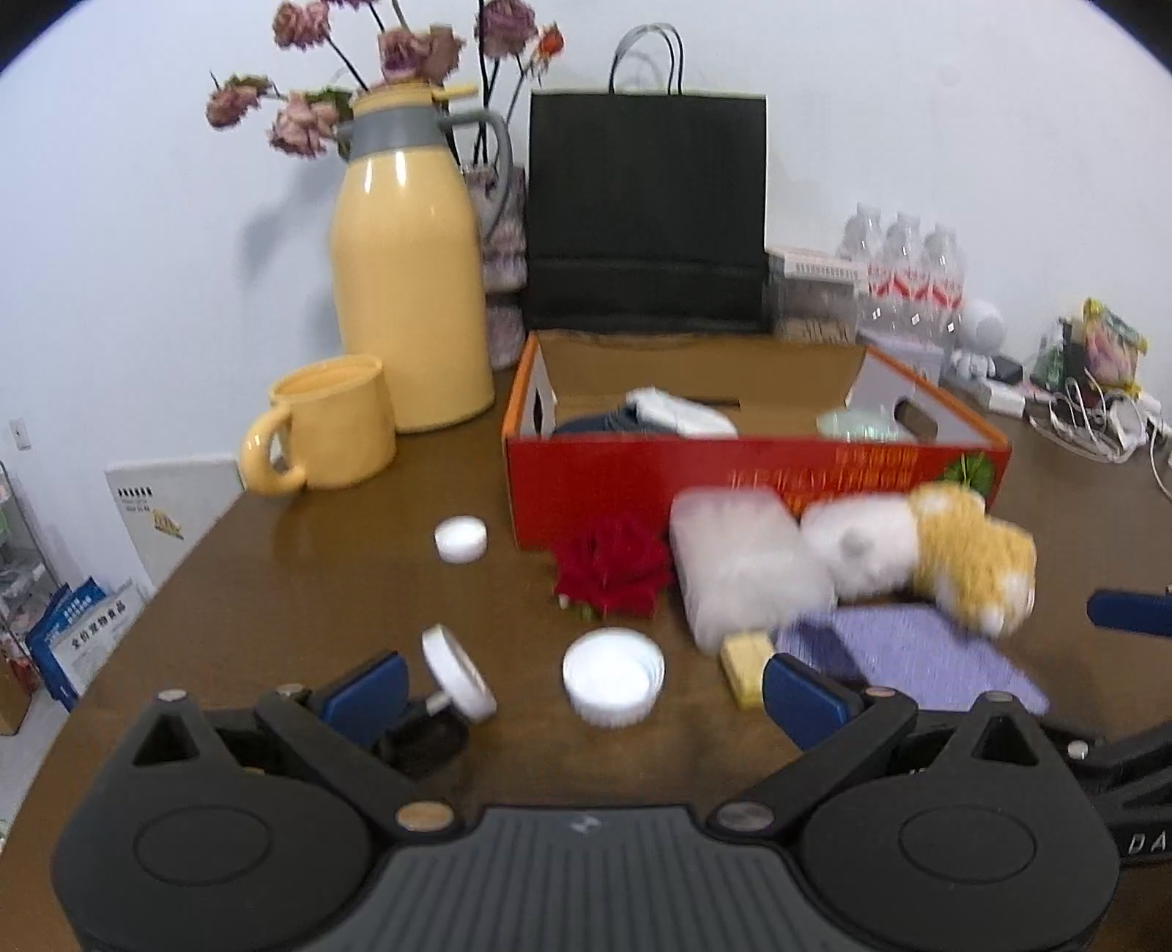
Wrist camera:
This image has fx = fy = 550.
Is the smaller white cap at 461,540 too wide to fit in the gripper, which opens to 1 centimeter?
yes
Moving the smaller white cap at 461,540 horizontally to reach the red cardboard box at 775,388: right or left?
right
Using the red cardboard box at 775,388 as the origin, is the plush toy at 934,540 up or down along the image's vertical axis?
down
